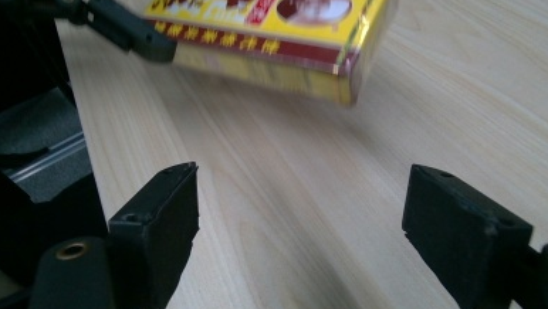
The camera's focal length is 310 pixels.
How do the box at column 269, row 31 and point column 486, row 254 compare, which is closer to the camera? point column 486, row 254
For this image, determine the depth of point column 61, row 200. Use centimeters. That's 30.5 centimeters.
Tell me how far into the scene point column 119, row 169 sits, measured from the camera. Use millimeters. 198 millimeters.
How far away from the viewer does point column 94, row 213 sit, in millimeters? Looks like 288 millimeters.
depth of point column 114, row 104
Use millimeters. About 234 millimeters.
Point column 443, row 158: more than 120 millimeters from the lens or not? Yes
